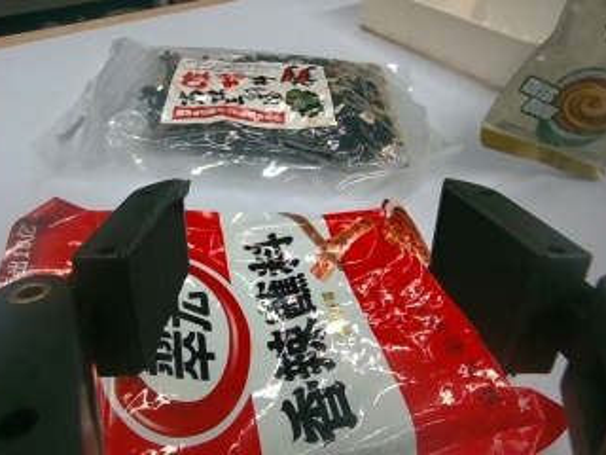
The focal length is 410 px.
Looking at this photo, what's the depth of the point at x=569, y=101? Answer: It's about 30 centimeters away.
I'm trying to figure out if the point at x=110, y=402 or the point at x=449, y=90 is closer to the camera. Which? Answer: The point at x=110, y=402 is nearer the lens.
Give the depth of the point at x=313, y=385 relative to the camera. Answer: Somewhere near 17 centimeters.
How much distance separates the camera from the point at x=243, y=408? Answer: Roughly 16 centimeters from the viewpoint.
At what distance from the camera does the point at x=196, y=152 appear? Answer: That's 26 centimeters.
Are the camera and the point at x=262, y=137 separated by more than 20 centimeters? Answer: yes
